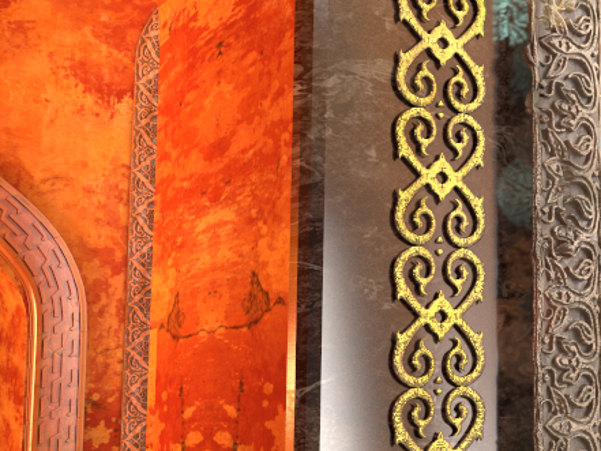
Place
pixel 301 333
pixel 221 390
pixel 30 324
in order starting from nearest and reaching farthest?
pixel 301 333 → pixel 221 390 → pixel 30 324

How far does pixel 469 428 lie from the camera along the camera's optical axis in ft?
9.57

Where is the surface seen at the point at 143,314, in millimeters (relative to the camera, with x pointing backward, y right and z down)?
(-5953, -668, 412)

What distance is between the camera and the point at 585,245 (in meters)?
2.99

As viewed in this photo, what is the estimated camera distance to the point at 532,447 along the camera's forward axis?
2972mm

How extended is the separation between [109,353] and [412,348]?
10.5 ft

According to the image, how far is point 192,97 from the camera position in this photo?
3.60 meters

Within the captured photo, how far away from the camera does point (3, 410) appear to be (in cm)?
604

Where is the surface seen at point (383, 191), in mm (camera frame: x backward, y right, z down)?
(-2913, 189, -82)

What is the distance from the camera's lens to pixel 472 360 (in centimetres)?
294

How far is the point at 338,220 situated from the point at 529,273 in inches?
20.9

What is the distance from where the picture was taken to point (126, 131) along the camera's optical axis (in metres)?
6.06

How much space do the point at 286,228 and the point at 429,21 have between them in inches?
24.6

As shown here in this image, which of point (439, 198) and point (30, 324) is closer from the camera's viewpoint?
point (439, 198)

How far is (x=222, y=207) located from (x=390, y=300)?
620mm

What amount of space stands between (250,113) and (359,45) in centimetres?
37

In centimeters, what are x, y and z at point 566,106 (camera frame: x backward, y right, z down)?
(-301, 65, -31)

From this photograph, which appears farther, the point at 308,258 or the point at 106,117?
the point at 106,117

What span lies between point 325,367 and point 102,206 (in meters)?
3.33

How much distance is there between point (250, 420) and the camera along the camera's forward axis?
9.89 ft

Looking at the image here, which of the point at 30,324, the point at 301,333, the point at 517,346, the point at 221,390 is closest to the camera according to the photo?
the point at 301,333

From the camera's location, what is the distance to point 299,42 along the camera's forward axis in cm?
292

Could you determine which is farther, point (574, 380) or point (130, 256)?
point (130, 256)
